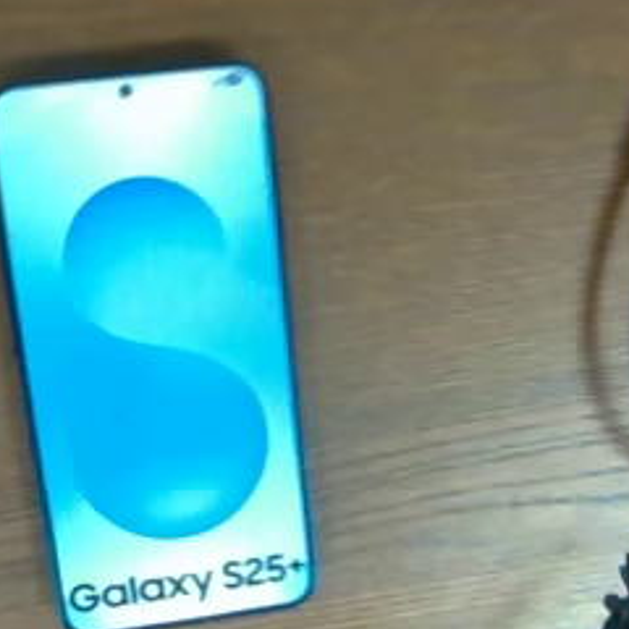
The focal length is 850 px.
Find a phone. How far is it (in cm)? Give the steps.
Pixel: (132, 163)
Endpoints: (122, 76), (190, 620)
Apparent size = √((190 - 122)² + (620 - 76)²) = 548 px
True size ≈ 15.6 cm
Distance from the camera = focal length × true size / apparent size = 850 × 15.6 / 548 = 24.2 cm
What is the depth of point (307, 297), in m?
0.248
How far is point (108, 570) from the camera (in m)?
0.244
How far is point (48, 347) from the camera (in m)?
0.232
